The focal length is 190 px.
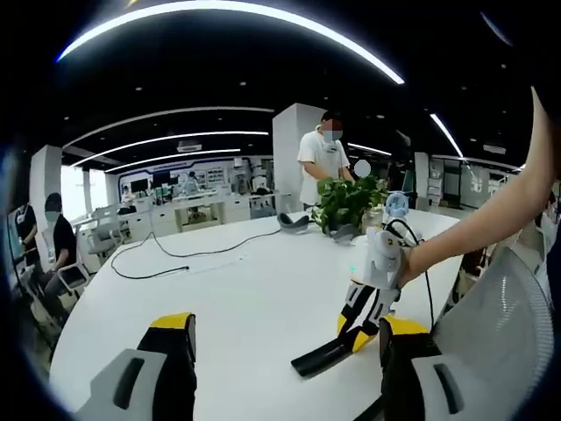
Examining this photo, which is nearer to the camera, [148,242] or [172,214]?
[148,242]

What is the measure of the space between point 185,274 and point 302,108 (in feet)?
10.307

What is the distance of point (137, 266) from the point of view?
0.558 meters

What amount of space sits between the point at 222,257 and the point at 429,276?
72.3cm

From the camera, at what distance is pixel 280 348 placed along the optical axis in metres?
0.276

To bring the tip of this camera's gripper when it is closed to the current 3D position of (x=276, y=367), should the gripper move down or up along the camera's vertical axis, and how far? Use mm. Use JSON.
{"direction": "down", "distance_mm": 174}

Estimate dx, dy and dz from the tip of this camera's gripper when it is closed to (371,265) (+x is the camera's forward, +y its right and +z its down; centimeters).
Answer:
(8.3, 10.0, -0.4)

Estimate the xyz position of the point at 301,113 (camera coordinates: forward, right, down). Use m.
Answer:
(2.731, 0.184, -1.937)

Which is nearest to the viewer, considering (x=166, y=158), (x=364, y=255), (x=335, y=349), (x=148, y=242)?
(x=364, y=255)

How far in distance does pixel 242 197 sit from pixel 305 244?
7.350 ft

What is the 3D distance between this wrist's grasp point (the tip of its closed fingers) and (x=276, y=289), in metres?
0.357

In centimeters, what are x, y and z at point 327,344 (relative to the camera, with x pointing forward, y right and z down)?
(26.3, 6.1, 19.6)

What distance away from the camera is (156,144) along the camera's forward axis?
13.325 ft

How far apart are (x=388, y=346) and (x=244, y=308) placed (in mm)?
372

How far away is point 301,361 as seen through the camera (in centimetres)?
23.1

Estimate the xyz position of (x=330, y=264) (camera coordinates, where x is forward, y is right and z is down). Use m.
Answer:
(0.584, 0.129, 0.120)

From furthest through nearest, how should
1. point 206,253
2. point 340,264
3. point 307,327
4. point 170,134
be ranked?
point 170,134 → point 206,253 → point 340,264 → point 307,327

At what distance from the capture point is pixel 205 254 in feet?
2.271

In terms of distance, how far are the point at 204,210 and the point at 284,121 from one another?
2991mm

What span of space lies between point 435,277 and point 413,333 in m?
0.520

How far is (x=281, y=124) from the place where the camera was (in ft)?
10.336

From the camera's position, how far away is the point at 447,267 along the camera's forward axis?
45.7cm

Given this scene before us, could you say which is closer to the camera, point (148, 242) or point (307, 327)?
point (307, 327)

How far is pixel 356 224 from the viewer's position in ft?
2.574

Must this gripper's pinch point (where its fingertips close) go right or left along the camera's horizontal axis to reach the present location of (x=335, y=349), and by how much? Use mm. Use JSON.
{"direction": "right", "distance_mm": 75}

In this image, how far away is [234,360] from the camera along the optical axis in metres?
0.245

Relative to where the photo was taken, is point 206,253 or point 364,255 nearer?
point 364,255
